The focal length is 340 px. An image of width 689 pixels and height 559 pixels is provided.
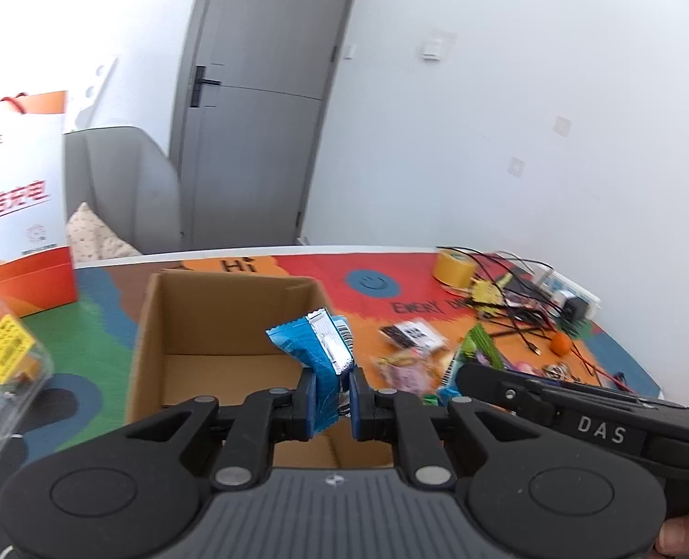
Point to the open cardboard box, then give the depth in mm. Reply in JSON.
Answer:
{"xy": [186, 318], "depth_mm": 308}

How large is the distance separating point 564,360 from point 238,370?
53.3 cm

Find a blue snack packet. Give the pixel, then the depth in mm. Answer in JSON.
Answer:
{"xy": [317, 348], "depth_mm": 140}

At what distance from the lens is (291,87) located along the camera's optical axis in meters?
1.737

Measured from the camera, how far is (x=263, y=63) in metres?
1.586

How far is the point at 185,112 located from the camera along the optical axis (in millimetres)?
1529

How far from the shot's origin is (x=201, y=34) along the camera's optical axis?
4.354 ft

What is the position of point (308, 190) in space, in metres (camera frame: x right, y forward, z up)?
(-0.232, 2.147, 0.578)

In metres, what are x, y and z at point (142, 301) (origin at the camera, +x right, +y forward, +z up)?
(-0.263, 0.390, -0.027)

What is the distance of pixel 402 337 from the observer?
1.348 ft

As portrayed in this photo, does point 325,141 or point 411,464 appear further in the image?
point 325,141

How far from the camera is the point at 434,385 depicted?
35.7cm

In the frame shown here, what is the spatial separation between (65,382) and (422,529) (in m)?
0.362

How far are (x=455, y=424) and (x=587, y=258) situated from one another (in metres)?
0.892

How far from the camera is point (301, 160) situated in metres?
2.021

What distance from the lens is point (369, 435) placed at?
0.098 metres

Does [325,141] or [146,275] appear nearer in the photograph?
[146,275]

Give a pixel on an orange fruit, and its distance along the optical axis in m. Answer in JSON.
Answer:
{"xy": [562, 343], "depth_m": 0.499}

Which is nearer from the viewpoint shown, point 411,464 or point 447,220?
point 411,464

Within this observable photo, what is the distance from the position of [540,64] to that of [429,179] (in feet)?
2.049
